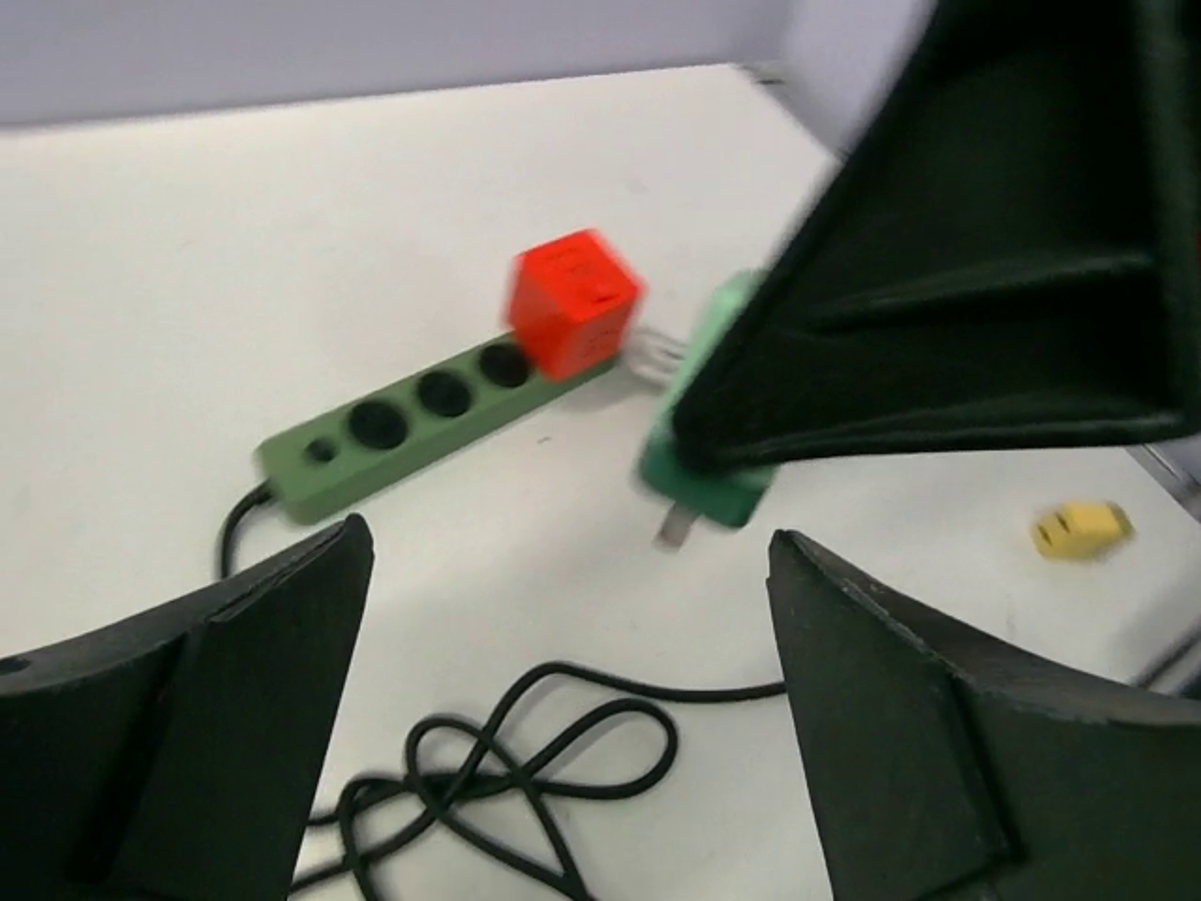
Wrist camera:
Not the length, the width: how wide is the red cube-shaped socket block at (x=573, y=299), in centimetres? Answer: Roughly 8.1 cm
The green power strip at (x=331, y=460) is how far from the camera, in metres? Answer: Roughly 0.403 m
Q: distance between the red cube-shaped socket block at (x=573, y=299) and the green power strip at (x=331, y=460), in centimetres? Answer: Roughly 16.3 cm
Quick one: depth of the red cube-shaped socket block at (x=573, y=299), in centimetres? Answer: Roughly 42.5 cm
